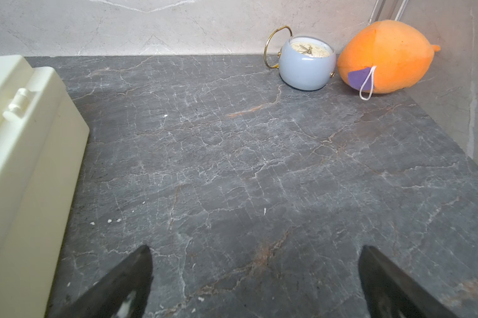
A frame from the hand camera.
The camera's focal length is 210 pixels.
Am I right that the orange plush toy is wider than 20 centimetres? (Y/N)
N
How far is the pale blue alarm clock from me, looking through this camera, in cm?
approx. 30.2 centimetres
